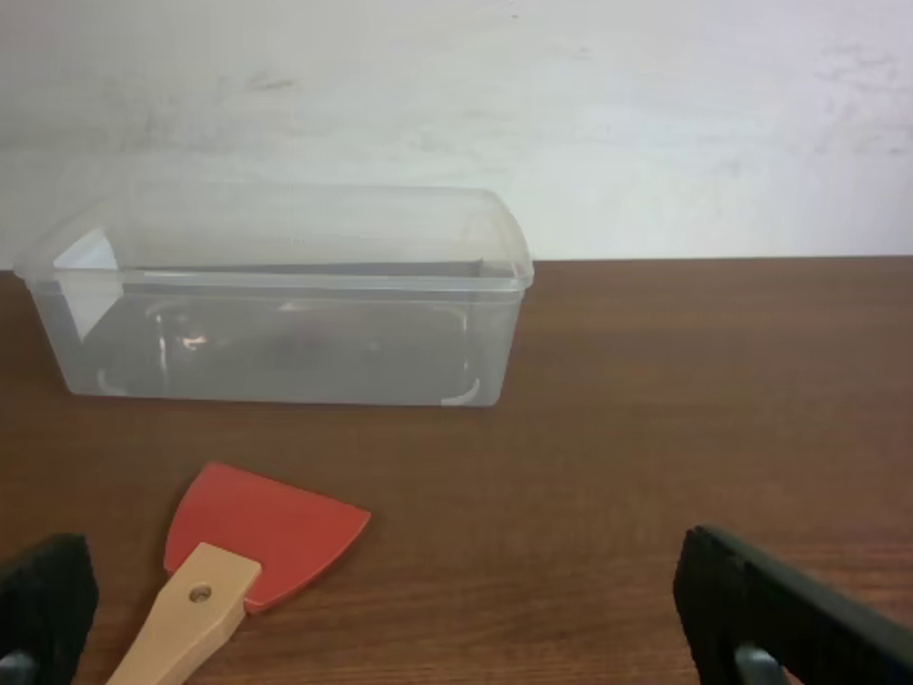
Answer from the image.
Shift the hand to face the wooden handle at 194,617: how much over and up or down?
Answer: 81 mm left, 144 mm down
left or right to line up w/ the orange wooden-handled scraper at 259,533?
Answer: left
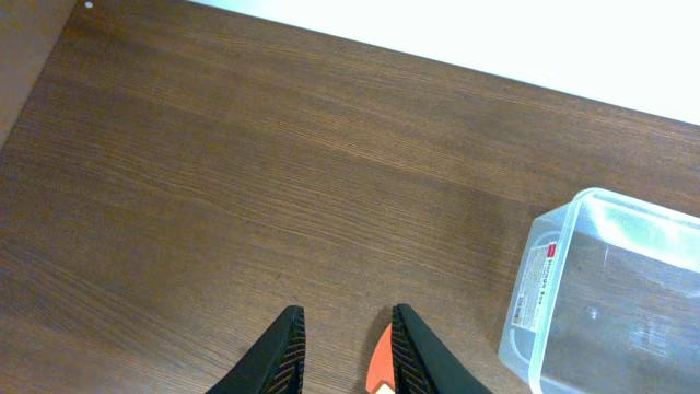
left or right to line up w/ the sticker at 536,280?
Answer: right
